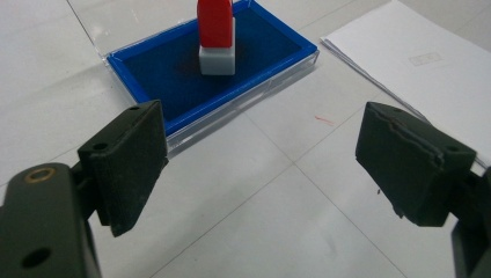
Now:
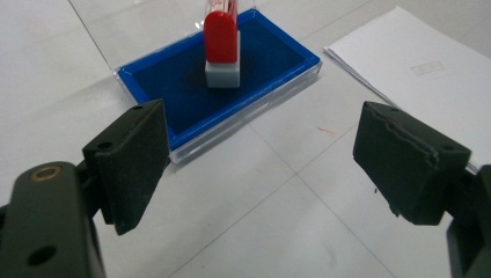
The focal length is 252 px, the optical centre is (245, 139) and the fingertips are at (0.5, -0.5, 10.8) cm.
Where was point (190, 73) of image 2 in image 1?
[183, 60]
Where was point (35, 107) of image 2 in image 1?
[18, 94]
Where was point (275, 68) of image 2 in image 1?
[271, 57]
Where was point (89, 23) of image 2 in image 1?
[80, 10]
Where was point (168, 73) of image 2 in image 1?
[160, 60]
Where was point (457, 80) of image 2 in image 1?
[455, 71]
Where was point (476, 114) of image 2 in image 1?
[475, 106]
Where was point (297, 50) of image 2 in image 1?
[293, 39]
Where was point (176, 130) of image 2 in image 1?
[168, 117]
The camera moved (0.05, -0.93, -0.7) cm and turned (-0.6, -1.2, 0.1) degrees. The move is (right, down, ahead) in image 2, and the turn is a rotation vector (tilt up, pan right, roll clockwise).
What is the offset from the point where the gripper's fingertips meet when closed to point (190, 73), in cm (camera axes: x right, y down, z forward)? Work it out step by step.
Match in image 1: (183, 60)
Lens distortion: small
With the camera's turn undone = (183, 60) rotated by (0.6, 1.2, -0.1) degrees = (188, 58)
Parallax in y = 58 - 73 = -15 px
Pixels from centre = 58 - 139 = -81 px
Depth = (focal length * move down - pixels from centre * move ahead) / parallax = (252 * (-0.93) - (-81) * (-0.7)) / (-15) = (-234.36 - 56.7) / (-15) = -291.06 / (-15) = 19.4 cm
Right of the camera = (x - centre x) * depth / focal length = (190 - 245) * 19.4 / 252 = -4.2 cm
Down from the camera = (y - centre y) * depth / focal length = (73 - 139) * 19.4 / 252 = -5.1 cm
From the fingertips = (right, down, depth) - fingertips = (-4.2, -5.1, 19.4) - (0.5, -0.5, 10.8) = (-4.7, -4.6, 8.6) cm
Between the fingers? no
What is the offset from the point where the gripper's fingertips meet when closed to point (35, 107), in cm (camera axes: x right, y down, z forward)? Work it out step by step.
Match in image 1: (18, 94)
Lens distortion: small
With the camera's turn undone = (18, 94) rotated by (0.6, 1.2, -0.1) degrees = (27, 93)
Parallax in y = 93 - 107 = -14 px
Pixels from centre = 93 - 139 = -46 px
Depth = (focal length * move down - pixels from centre * move ahead) / parallax = (252 * (-0.93) - (-46) * (-0.7)) / (-14) = (-234.36 - 32.2) / (-14) = -266.56 / (-14) = 19.0 cm
Right of the camera ≈ -16.0 cm
Down from the camera ≈ -2.4 cm
From the fingertips = (right, down, depth) - fingertips = (-16.0, -2.4, 19.0) - (0.5, -0.5, 10.8) = (-16.5, -1.9, 8.2) cm
Between the fingers? no
